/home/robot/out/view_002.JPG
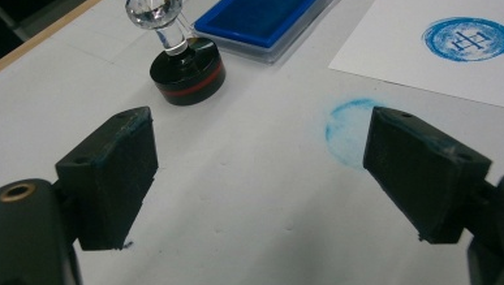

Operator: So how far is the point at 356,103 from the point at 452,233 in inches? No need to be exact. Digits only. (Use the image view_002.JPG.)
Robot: 4
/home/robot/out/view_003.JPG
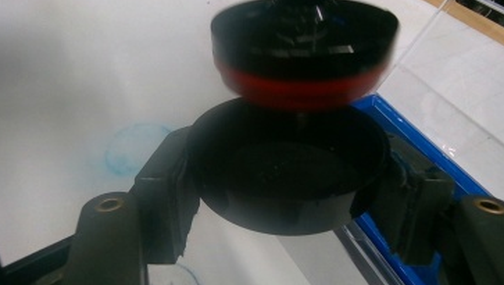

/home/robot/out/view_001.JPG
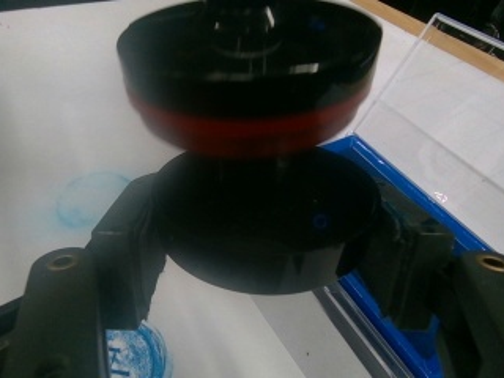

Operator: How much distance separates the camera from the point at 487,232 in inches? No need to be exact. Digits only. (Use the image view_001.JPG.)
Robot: 9
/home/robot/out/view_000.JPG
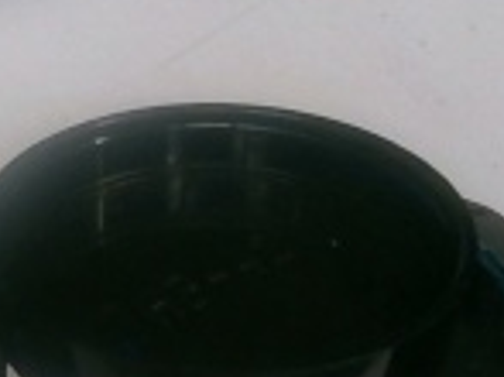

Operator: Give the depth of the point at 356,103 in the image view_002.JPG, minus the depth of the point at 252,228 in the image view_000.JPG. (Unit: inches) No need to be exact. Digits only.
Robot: 2
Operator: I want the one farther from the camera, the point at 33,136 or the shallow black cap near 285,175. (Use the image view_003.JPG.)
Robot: point at 33,136
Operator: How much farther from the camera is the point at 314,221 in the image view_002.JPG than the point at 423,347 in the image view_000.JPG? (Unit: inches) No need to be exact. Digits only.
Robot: 2
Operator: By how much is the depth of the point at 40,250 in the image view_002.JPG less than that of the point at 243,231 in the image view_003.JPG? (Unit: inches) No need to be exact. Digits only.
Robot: 5
